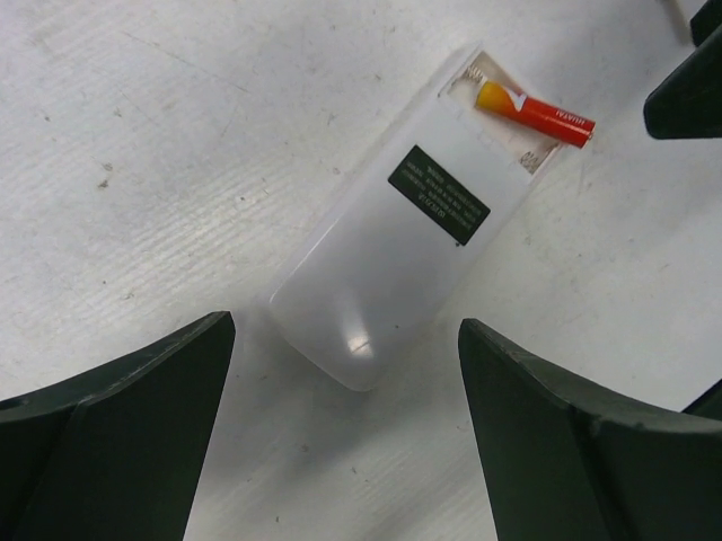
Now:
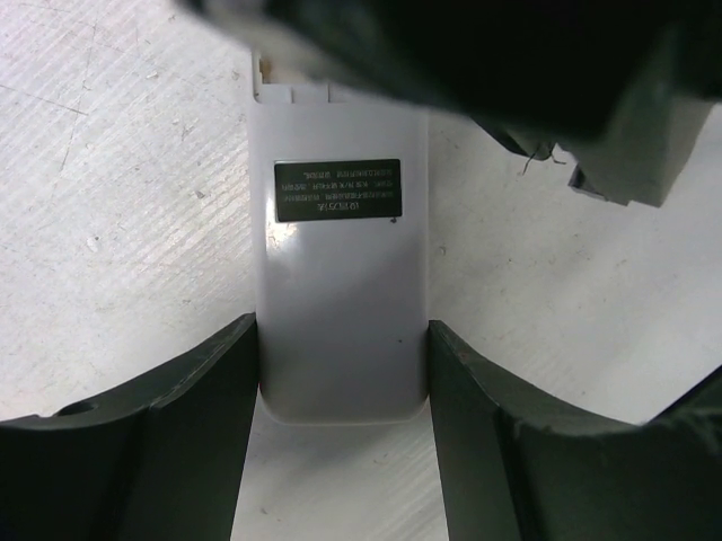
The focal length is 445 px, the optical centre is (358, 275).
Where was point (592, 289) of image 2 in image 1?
[643, 286]
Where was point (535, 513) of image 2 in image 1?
on the gripper
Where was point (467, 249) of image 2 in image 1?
[547, 242]
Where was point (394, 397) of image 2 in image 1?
moved
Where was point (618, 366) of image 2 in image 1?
[662, 356]
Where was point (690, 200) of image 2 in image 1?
[717, 220]
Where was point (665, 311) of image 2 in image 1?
[698, 311]
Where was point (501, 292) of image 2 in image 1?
[572, 281]
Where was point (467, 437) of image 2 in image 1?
on the gripper
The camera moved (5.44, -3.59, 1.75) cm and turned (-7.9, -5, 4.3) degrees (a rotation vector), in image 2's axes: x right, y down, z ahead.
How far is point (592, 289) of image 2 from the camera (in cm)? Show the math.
Same point in image 1: (643, 286)
Lens distortion: small
Corrected for the turn = (643, 286) rotated by (7.9, 5, -4.3) degrees = (702, 199)
Shift in x = 702 - 592 = 110 px
Pixels from centre = 702 - 358 = 344 px
Depth = (focal length * move right - pixels from centre * move ahead) / shift = (445 * 5.44 - 344 * 1.75) / 110 = (2420.8 - 602) / 110 = 1818.8 / 110 = 16.5 cm
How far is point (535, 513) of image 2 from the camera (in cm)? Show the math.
Same point in image 1: it moves with the camera, so can't triangulate
Estimated depth ~ 6.0 cm
